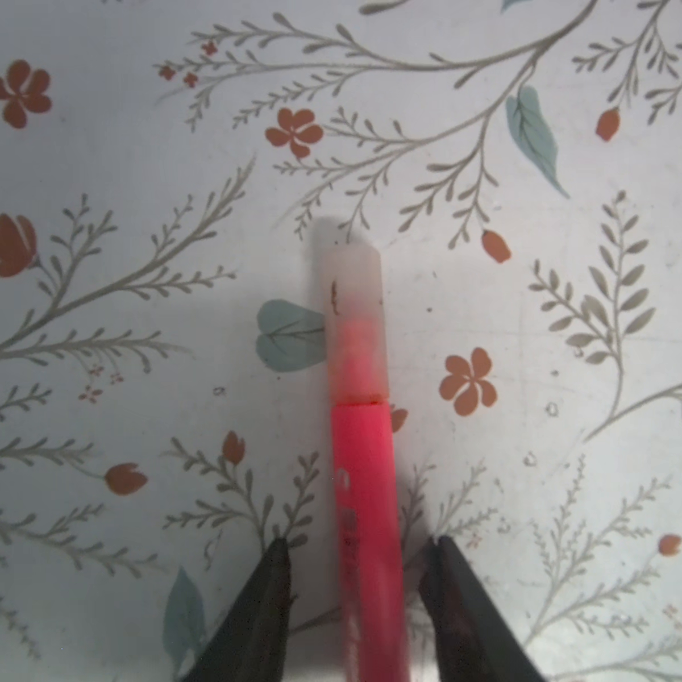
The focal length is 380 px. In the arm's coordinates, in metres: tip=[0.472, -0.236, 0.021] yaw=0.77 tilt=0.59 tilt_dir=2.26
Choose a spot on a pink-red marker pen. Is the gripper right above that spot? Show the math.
Pink-red marker pen: at (365, 481)
Spot straight below the gripper: (357, 562)
Offset right in the image ~ 0.002 m
Offset up in the image ~ 0.019 m
Image right, in the arm's axes = (cos(yaw), sin(yaw)) = (cos(0.77), sin(0.77)) = (0.718, 0.696)
Image up, in the arm's axes = (-sin(yaw), cos(yaw)) = (-0.696, 0.718)
Move = offset right * image right + offset up * image up = 0.002 * (0.718, 0.696) + 0.019 * (-0.696, 0.718) = (-0.012, 0.015) m
Target = tip + move = (0.472, -0.236) + (-0.012, 0.015) = (0.460, -0.221) m
Distance to move = sqrt((-0.012)**2 + 0.015**2) = 0.019 m
Lined up (within 0.02 m)? 0.019 < 0.02, so yes
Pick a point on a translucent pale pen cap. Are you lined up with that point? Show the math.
Translucent pale pen cap: at (350, 263)
Spot straight below the gripper: (357, 562)
Offset right in the image ~ -0.001 m
Offset up in the image ~ 0.071 m
Image right, in the arm's axes = (cos(yaw), sin(yaw)) = (cos(0.77), sin(0.77)) = (0.718, 0.696)
Image up, in the arm's axes = (-sin(yaw), cos(yaw)) = (-0.696, 0.718)
Move = offset right * image right + offset up * image up = -0.001 * (0.718, 0.696) + 0.071 * (-0.696, 0.718) = (-0.050, 0.050) m
Target = tip + move = (0.472, -0.236) + (-0.050, 0.050) = (0.422, -0.186) m
Distance to move = sqrt((-0.050)**2 + 0.050**2) = 0.071 m
Lined up (within 0.02 m)? 0.071 >= 0.02, so no
